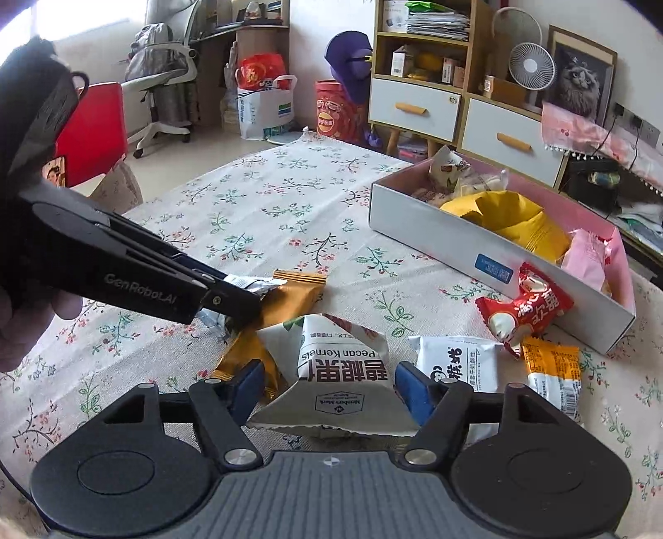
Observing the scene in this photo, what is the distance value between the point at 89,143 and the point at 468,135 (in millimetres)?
1089

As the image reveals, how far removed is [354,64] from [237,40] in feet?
2.707

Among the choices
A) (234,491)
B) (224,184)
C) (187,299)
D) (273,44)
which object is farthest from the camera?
(273,44)

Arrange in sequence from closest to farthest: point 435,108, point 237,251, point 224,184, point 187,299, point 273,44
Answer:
point 187,299 < point 237,251 < point 224,184 < point 435,108 < point 273,44

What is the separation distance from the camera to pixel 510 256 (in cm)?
20.4

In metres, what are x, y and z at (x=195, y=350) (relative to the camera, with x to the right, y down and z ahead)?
(-0.089, 0.037, 0.183)

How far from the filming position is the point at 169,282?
0.352 feet

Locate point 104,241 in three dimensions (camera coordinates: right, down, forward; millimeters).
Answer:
(-84, -19, 89)

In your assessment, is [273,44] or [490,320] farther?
[273,44]

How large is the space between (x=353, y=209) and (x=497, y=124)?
33.92 inches

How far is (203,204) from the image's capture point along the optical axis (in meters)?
0.328

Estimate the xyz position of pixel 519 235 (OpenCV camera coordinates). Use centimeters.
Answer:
(15.5, -4.8, 22.0)

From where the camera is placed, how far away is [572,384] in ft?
0.481

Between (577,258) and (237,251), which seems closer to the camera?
(577,258)

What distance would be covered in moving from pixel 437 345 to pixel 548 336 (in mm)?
106

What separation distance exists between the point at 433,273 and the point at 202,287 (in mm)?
187

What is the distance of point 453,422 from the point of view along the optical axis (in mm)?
69

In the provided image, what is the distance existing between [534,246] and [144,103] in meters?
2.404

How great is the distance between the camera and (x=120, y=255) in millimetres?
89

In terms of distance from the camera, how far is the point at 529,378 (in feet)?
0.522

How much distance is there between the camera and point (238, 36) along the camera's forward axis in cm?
122.8

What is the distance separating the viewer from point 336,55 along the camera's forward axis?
1008 mm

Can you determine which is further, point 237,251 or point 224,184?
point 224,184
